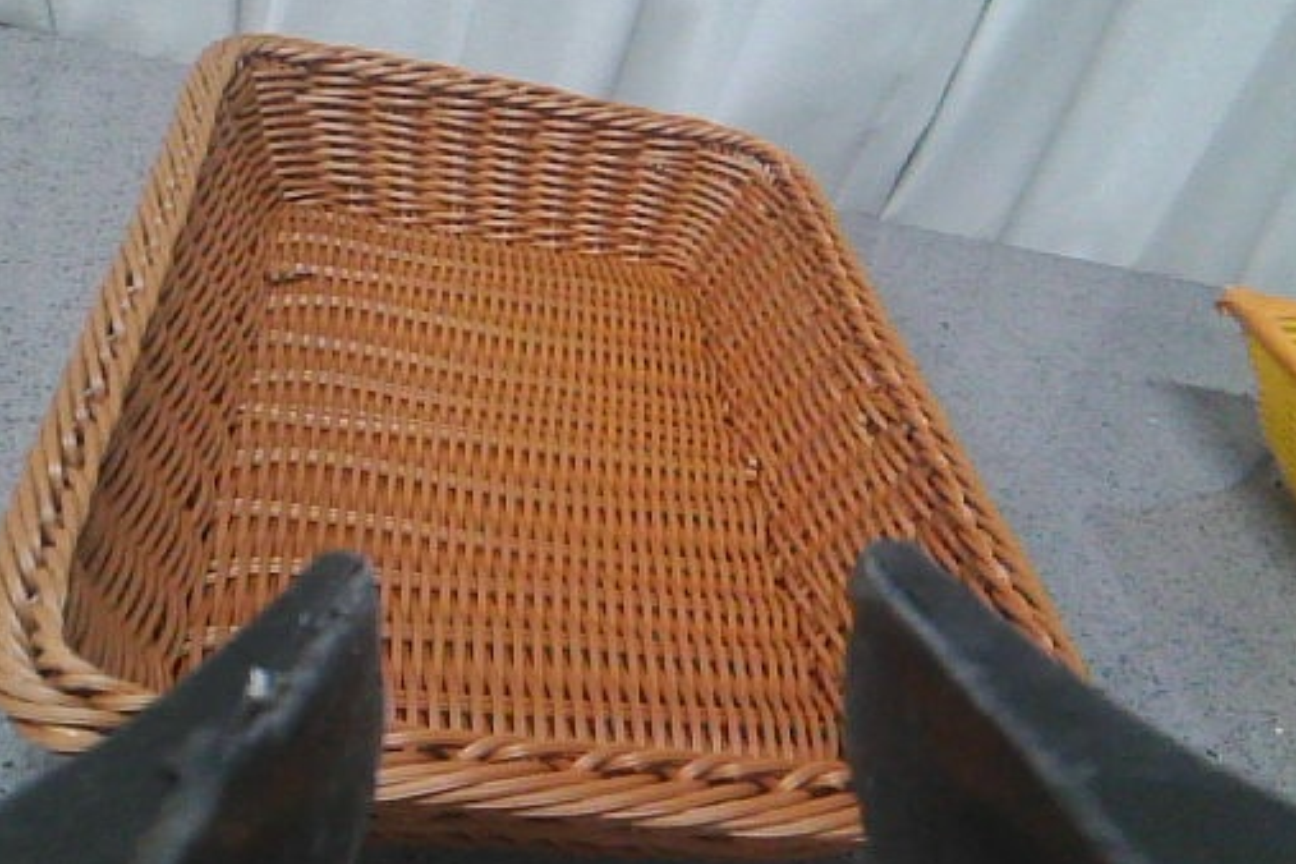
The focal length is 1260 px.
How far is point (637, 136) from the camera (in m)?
0.507
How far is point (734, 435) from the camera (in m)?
0.441
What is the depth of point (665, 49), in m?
0.622
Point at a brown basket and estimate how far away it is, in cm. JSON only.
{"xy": [540, 348], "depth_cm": 45.2}
